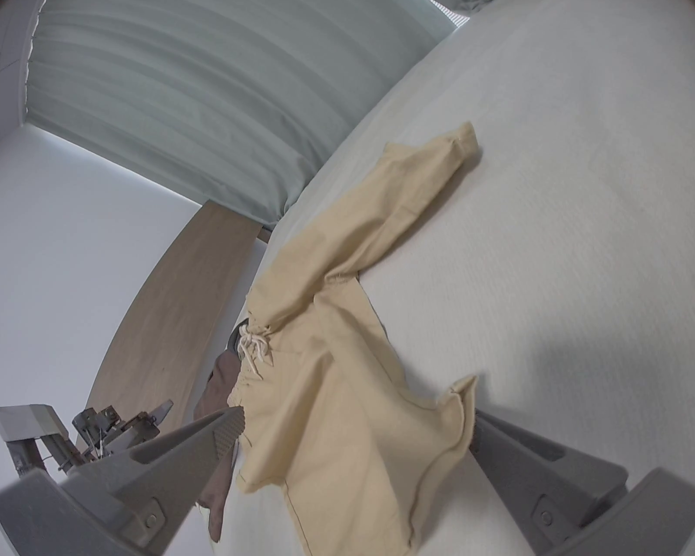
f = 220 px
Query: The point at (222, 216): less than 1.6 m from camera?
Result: yes
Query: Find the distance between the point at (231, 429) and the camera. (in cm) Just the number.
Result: 7.6
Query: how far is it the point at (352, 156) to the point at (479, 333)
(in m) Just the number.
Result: 0.613
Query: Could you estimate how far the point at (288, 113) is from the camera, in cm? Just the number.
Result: 91.8
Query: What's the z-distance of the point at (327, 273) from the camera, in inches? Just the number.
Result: 10.1
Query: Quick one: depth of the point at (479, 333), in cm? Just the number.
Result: 11.1
